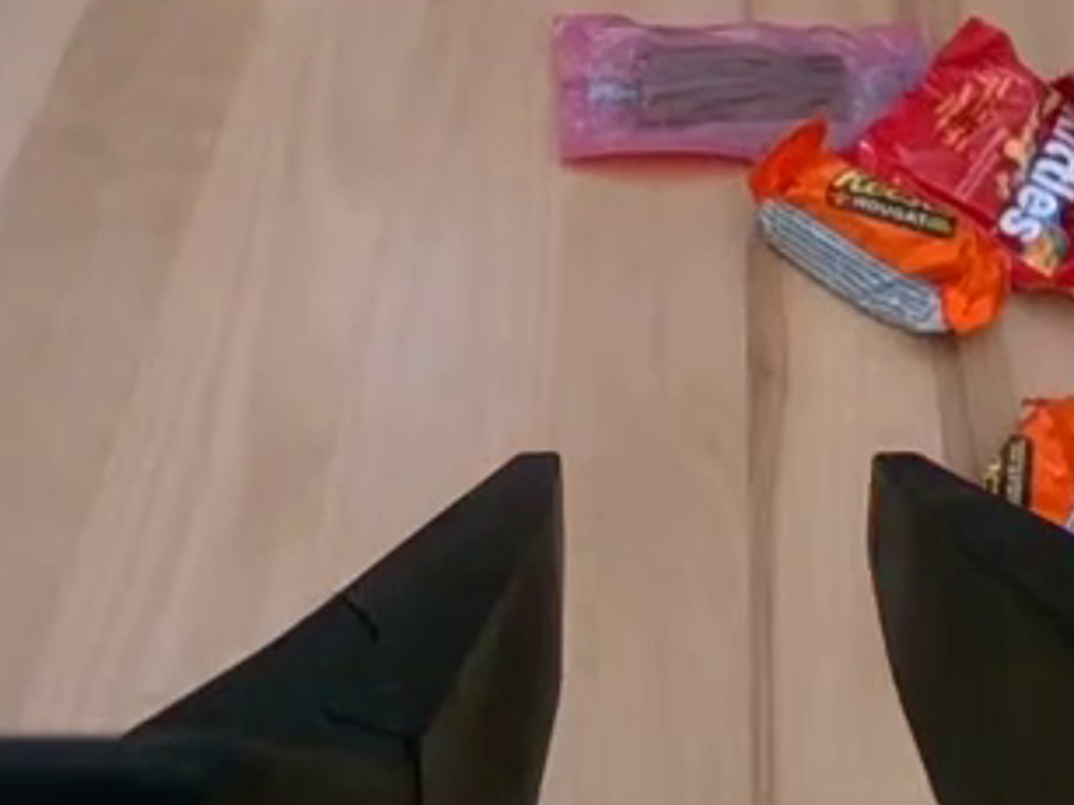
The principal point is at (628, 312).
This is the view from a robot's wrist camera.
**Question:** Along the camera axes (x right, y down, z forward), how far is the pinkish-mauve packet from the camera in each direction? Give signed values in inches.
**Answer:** (0.5, -2.5, 12.8)

